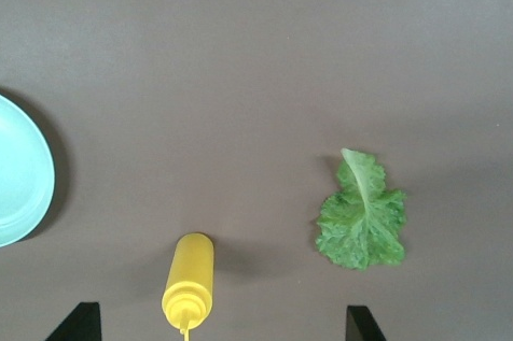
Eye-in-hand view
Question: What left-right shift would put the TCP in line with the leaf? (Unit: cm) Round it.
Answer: right: 14cm

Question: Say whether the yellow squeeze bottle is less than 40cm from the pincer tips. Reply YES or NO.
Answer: YES

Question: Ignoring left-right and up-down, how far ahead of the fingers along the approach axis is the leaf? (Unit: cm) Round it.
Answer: 33cm

